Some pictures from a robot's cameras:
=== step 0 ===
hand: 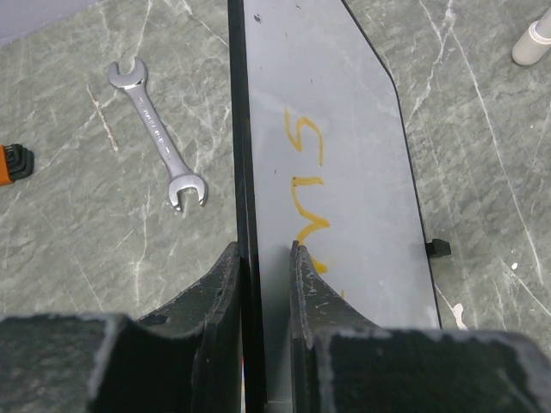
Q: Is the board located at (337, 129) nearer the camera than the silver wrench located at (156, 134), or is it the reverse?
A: board
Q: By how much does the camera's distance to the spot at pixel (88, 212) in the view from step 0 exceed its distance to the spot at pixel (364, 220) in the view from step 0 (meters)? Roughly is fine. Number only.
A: 0.19
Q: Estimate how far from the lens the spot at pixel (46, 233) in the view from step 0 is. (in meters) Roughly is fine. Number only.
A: 0.42
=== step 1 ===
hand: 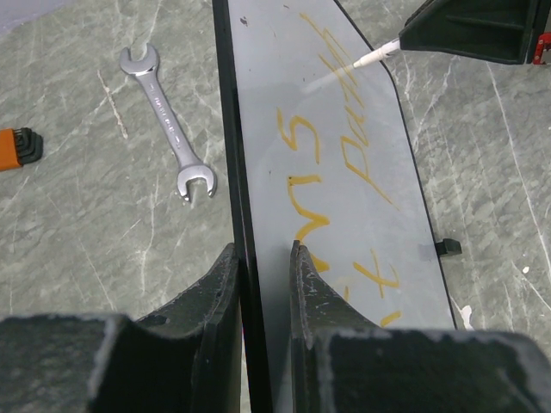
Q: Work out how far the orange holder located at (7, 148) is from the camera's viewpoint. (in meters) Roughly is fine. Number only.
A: 0.43
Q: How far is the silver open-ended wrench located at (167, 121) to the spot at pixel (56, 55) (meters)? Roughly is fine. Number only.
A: 0.18
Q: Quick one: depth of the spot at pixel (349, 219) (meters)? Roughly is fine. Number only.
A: 0.20
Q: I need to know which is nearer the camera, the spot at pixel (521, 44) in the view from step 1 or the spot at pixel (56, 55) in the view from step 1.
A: spot at pixel (521, 44) in the view from step 1
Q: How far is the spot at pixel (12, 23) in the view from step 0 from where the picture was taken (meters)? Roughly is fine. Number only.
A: 0.49
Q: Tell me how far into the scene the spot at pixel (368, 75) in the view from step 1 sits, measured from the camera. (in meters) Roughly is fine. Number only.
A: 0.33
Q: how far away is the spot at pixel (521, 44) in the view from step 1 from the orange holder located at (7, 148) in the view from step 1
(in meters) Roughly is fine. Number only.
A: 0.50
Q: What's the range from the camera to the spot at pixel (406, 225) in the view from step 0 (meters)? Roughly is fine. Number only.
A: 0.33
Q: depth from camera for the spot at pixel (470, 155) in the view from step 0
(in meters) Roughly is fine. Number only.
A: 0.42
